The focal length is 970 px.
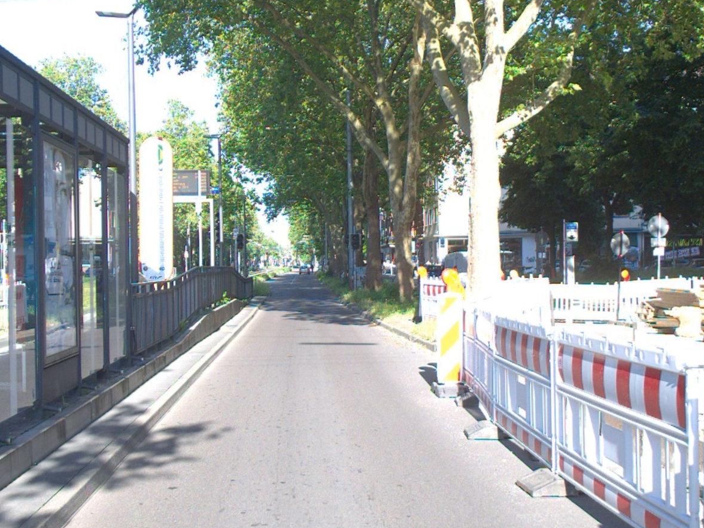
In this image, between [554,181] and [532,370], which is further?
[554,181]

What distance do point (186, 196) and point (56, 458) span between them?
62.3ft

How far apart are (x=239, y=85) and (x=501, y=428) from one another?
4076cm

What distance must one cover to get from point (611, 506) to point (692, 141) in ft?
101

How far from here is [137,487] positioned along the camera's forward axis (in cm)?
671

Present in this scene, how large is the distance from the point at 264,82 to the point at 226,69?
5052mm

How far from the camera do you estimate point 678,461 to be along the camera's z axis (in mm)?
4984

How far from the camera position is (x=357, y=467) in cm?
752

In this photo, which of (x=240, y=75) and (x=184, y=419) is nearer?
(x=184, y=419)

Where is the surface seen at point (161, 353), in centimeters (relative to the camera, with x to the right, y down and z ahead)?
(-267, 120, 1350)

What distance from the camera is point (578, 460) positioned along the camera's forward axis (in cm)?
655

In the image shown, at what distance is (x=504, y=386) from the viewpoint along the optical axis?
345 inches

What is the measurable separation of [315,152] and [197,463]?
62.6m

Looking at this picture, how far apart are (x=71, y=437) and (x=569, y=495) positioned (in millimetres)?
3985

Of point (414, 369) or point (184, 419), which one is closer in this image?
point (184, 419)

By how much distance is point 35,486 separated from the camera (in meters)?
6.19

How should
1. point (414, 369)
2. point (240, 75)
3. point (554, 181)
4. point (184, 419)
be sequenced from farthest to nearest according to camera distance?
1. point (554, 181)
2. point (240, 75)
3. point (414, 369)
4. point (184, 419)

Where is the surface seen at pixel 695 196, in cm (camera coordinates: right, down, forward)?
(1769, -334, 5048)

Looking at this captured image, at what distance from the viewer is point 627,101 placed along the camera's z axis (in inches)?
1553

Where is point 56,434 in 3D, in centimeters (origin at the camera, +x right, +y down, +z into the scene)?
(-228, 126, 737)

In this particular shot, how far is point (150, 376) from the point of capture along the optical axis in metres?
12.2

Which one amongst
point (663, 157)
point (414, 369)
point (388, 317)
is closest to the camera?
point (414, 369)

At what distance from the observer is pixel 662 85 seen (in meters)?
37.1
